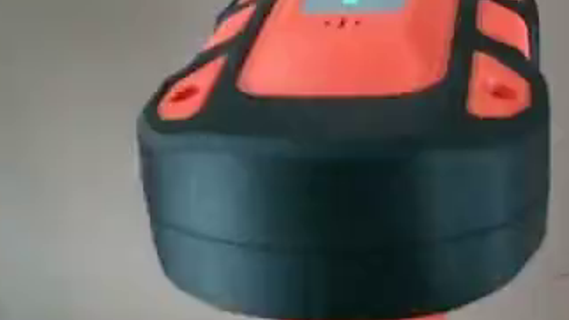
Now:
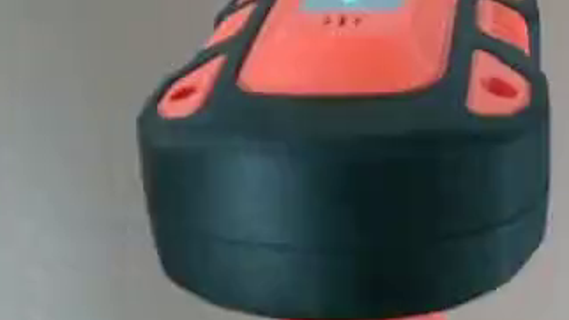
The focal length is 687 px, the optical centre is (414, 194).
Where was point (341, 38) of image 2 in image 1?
moved
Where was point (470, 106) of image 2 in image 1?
moved
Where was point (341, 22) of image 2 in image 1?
moved
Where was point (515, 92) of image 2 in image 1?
moved
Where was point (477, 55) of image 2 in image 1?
moved
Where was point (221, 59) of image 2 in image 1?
on the gripper
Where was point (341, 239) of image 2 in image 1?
moved
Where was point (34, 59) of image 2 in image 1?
out of view
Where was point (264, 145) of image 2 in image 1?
moved
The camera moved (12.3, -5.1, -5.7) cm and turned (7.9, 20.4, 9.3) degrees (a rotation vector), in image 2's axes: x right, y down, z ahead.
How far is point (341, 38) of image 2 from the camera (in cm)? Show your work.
Same point in image 1: it moved, so can't triangulate
Depth: about 10.8 cm
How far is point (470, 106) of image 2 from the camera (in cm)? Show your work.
Same point in image 1: it moved, so can't triangulate
Depth: about 9.7 cm
